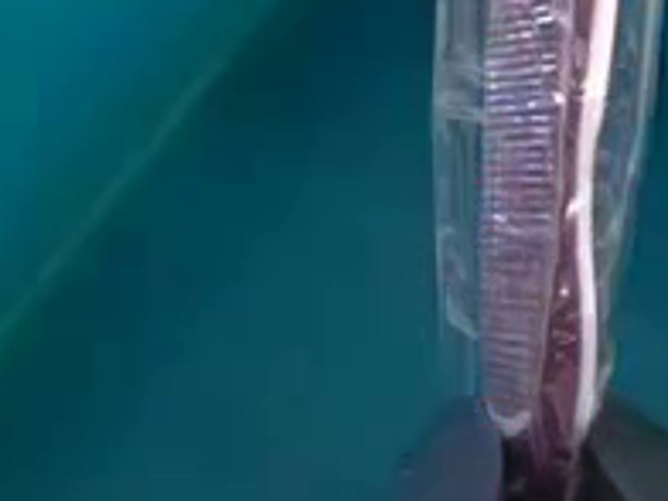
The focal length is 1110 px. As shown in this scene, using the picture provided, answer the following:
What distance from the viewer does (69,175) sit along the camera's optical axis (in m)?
0.201

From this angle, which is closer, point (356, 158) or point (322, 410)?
point (322, 410)

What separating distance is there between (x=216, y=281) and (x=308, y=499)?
44 mm

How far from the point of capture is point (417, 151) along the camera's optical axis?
208 millimetres

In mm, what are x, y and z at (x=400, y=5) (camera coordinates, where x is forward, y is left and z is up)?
(222, -14, 49)

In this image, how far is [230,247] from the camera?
20.5cm

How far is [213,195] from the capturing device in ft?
0.690

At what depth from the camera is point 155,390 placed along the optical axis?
0.641 ft

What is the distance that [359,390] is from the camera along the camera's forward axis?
190 mm

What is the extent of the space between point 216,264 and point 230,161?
0.84 inches

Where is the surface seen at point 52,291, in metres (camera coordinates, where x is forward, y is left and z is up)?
(0.206, 0.050, -0.007)

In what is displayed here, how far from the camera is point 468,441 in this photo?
91mm

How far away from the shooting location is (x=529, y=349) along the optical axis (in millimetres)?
101

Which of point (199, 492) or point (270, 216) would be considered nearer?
point (199, 492)

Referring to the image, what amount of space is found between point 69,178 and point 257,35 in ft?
0.161

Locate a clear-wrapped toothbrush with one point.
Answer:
[536, 39]
